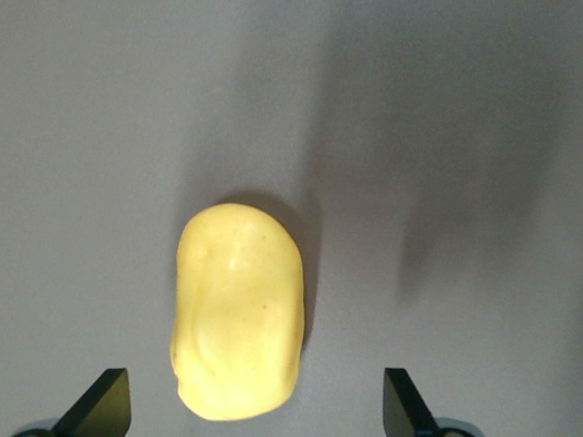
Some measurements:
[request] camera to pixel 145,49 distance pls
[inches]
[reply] 8.0 in from the camera.
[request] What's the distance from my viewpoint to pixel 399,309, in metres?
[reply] About 0.200 m.
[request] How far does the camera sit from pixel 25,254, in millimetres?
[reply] It's 231 mm away.
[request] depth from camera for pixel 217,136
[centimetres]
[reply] 20.4 cm, roughly.
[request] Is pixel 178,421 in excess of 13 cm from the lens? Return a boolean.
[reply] True
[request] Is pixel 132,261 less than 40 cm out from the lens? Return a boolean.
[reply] True
